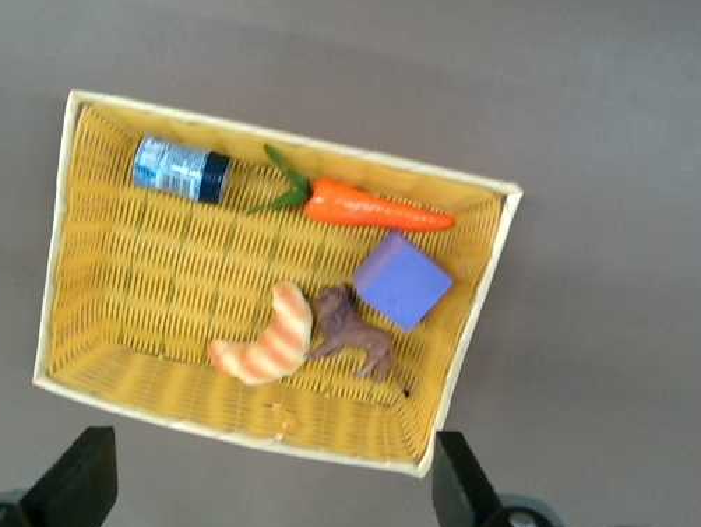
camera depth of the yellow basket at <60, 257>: 46.3 centimetres
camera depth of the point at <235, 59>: 48.7 centimetres
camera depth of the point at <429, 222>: 50.9 centimetres
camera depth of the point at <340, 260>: 53.7 centimetres
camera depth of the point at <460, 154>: 51.8 centimetres
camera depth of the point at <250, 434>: 51.4 centimetres
